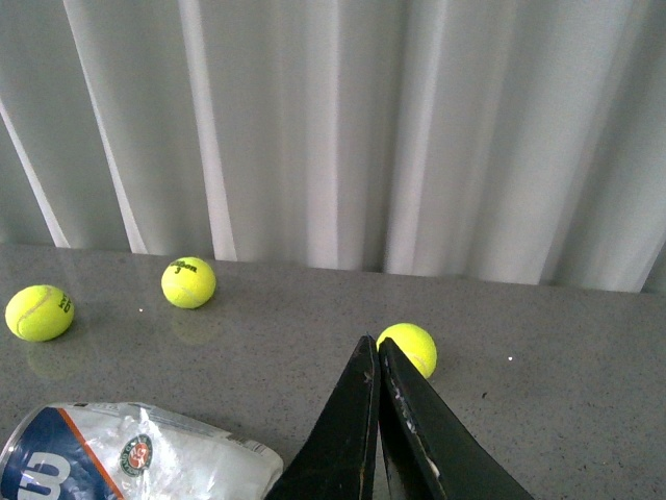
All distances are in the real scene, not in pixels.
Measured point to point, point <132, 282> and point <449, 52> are 53.4 centimetres apart.
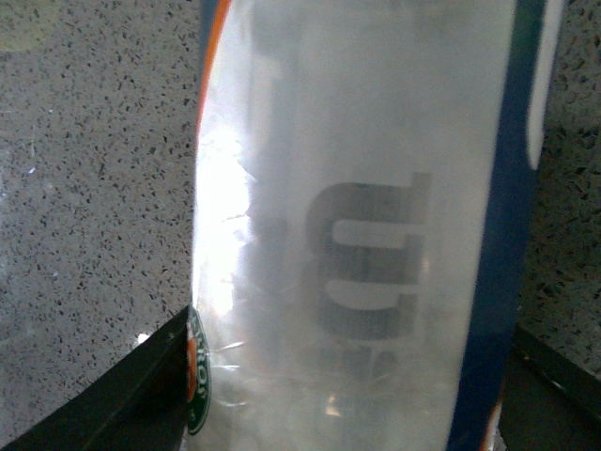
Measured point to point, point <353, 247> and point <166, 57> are 12.4 centimetres apart.
